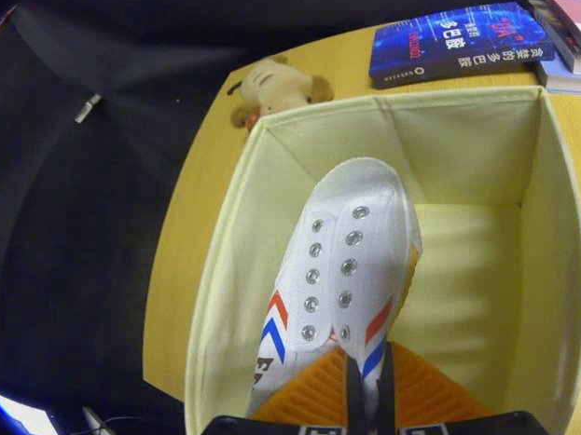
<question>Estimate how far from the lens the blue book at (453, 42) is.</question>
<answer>Estimated at 0.310 metres.</answer>
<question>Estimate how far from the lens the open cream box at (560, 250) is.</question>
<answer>Estimated at 0.109 metres.</answer>
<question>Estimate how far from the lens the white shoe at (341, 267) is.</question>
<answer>Estimated at 0.147 metres.</answer>
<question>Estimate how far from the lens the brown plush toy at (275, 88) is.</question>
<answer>Estimated at 0.437 metres.</answer>
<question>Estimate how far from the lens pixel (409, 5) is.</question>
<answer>Estimated at 0.483 metres.</answer>
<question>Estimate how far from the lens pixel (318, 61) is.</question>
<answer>Estimated at 0.537 metres.</answer>
